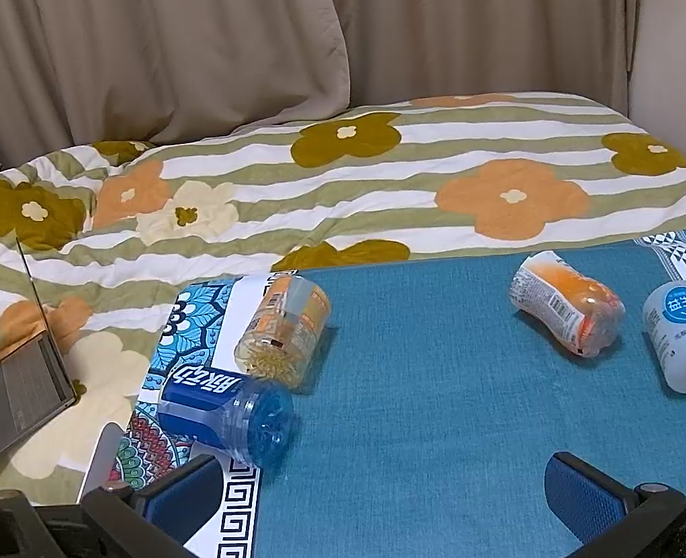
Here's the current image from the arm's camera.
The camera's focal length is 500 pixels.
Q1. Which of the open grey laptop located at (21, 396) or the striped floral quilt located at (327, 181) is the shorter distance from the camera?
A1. The open grey laptop

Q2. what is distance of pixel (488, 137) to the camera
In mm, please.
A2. Around 1106 mm

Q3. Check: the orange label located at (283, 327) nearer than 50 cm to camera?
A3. Yes

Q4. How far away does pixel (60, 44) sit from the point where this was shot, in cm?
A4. Around 126.0 cm

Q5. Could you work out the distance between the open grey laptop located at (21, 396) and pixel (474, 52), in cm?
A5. Around 148.9 cm

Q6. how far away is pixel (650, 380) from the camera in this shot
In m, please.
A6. Around 0.343 m

